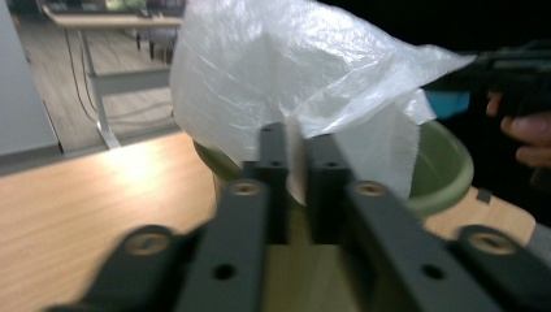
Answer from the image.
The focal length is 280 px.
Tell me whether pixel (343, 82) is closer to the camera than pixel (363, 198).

no

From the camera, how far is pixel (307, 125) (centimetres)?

11.4

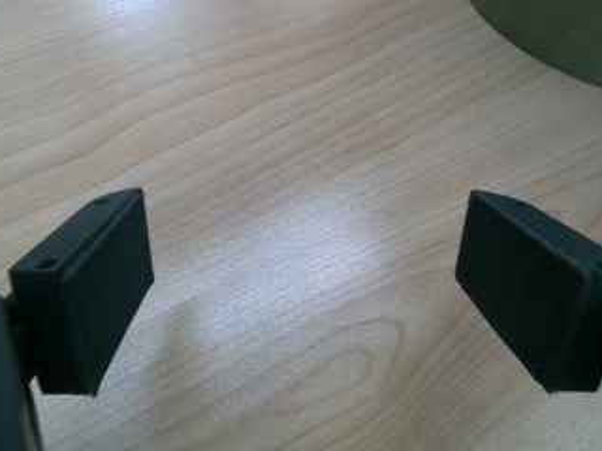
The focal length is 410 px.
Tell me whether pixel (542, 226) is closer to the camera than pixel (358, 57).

yes

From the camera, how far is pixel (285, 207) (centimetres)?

14.4

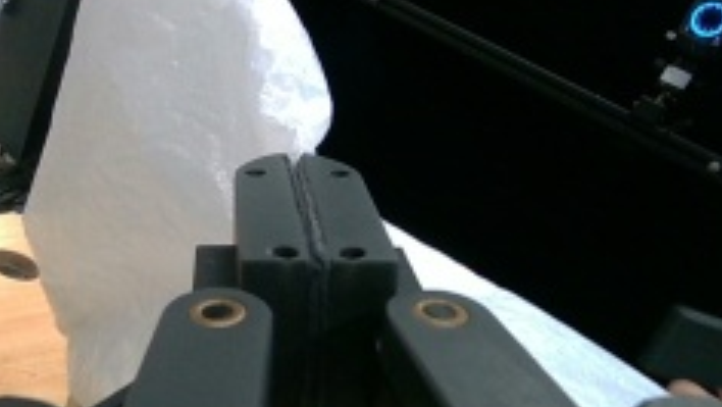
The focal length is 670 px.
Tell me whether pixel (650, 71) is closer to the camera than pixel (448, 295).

no

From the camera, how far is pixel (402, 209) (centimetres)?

138.8

